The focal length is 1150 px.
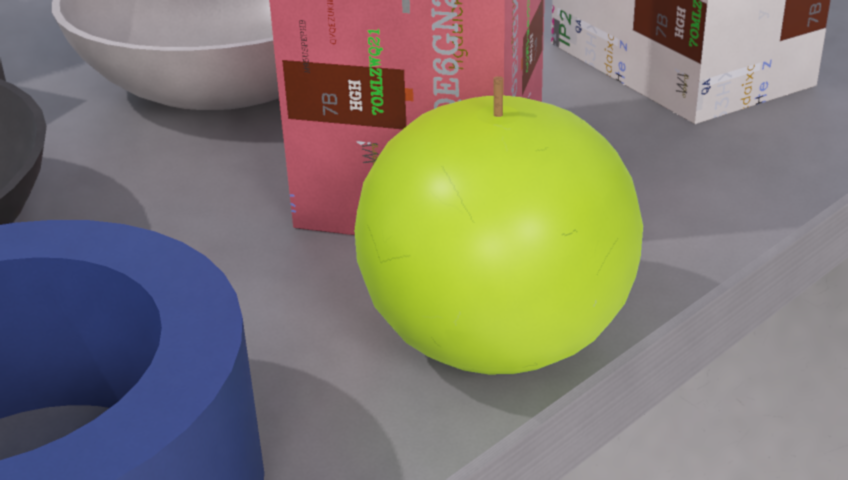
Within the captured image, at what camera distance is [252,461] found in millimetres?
268

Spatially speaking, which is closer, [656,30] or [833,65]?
[656,30]

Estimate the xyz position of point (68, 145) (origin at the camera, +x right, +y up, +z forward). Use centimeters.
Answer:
(-13.7, 3.7, 44.5)

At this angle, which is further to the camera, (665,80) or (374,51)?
(665,80)

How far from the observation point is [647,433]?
1243mm

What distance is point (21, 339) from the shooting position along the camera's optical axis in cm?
30.0

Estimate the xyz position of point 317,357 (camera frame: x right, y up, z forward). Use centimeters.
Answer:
(-3.0, -3.3, 32.8)

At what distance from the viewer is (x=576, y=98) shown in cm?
46.7

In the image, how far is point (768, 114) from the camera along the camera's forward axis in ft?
1.474

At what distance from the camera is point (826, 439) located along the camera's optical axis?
1227 millimetres

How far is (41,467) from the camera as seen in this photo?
0.732 feet

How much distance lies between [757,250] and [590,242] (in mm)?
109

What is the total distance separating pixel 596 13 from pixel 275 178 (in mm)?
156

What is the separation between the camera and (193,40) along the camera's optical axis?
51.6 cm

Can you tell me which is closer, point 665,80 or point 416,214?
point 416,214

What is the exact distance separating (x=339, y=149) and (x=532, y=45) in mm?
74

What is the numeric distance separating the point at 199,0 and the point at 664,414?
884mm

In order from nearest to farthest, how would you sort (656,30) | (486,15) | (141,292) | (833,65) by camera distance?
(141,292) < (486,15) < (656,30) < (833,65)

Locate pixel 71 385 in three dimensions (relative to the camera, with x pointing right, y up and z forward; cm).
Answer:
(-9.5, -3.9, 30.9)

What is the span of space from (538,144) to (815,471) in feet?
3.319

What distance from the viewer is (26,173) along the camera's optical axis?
1.120 feet

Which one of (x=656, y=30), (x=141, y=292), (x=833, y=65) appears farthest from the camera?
(x=833, y=65)

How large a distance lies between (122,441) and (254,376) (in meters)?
0.093
